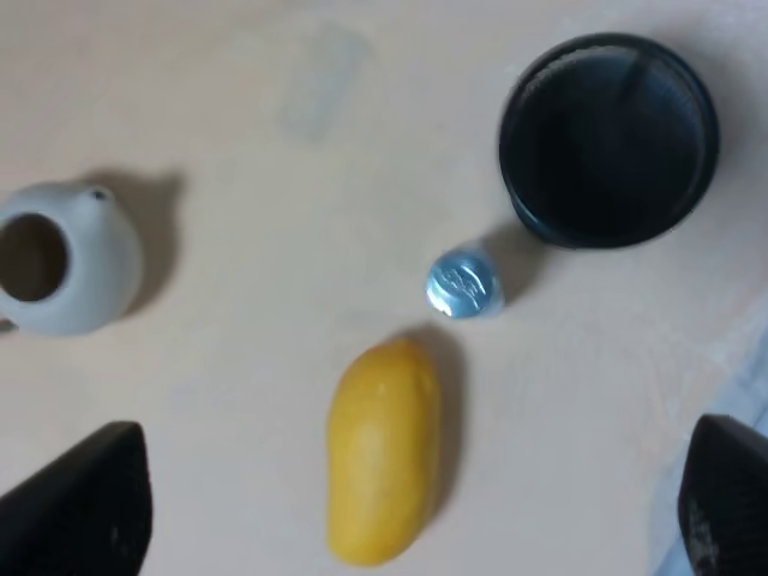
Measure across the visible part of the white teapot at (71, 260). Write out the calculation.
True size ≈ 8.3 cm
Endpoints: (71, 334), (72, 184)
Apparent size = √((72 − 71)² + (334 − 184)²) = 150 px
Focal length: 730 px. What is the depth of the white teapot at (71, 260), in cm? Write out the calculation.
Depth = focal length × true size ÷ apparent size = 730 × 8.3 ÷ 150 = 40.4 cm
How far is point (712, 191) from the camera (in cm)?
39.8
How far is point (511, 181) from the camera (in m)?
0.354
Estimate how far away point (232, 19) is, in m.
0.436
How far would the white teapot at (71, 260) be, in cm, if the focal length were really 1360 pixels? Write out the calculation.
Depth = focal length × true size ÷ apparent size = 1360 × 8.3 ÷ 150 = 75.3 cm
